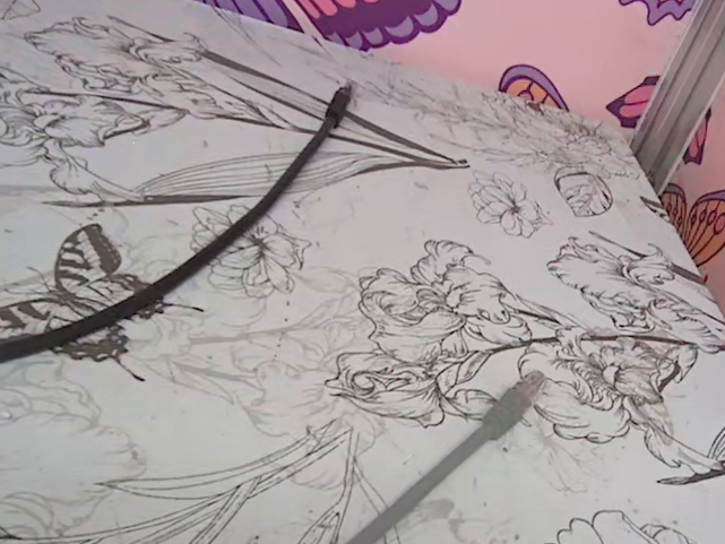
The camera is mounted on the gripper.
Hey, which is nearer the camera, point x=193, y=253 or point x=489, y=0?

point x=193, y=253

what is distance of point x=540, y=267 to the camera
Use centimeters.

44.6 cm

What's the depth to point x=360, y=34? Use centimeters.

59.9 cm

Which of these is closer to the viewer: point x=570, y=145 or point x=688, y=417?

point x=688, y=417

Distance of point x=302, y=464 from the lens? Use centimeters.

30.1 cm

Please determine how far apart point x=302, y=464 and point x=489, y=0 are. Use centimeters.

40.5 cm

